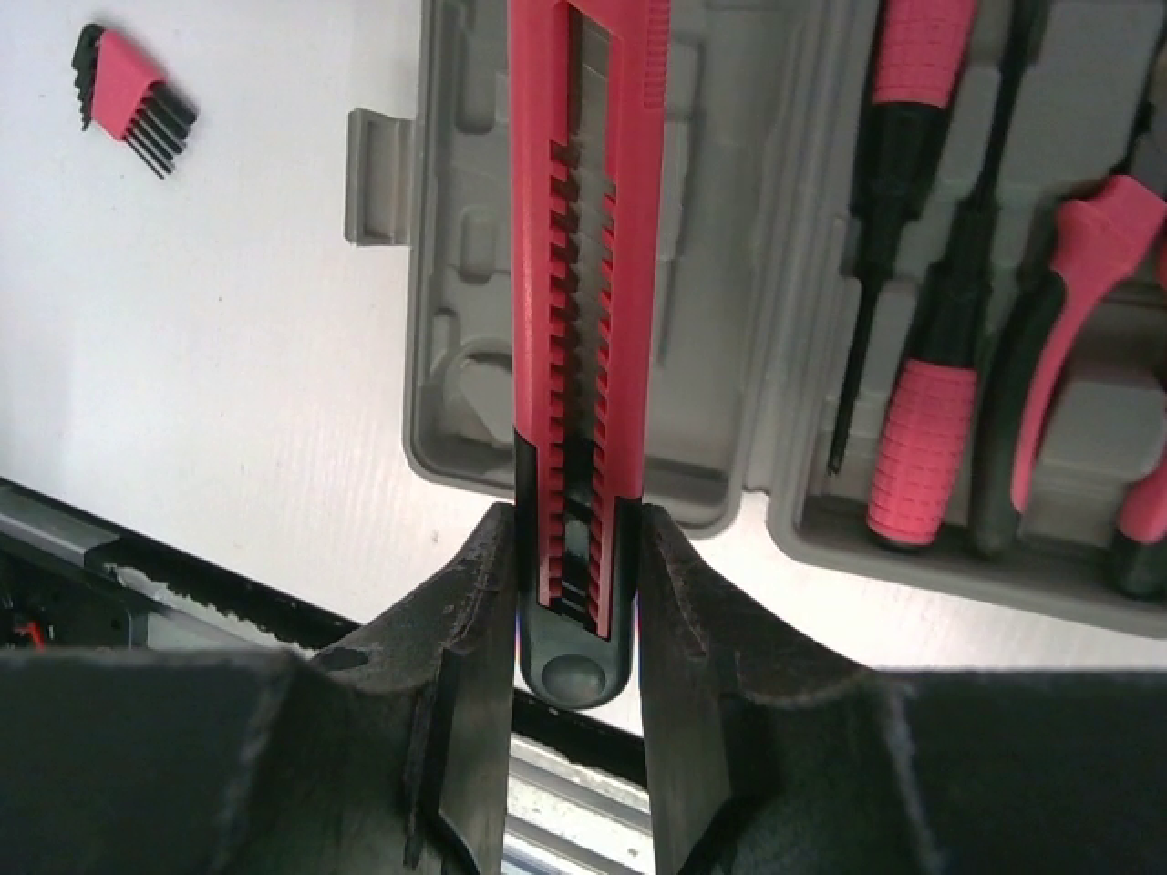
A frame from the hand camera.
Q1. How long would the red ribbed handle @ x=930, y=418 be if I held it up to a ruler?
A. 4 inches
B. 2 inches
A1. B

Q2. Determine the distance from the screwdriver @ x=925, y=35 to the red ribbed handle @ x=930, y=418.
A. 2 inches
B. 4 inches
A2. B

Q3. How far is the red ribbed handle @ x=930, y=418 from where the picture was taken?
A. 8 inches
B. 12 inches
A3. A

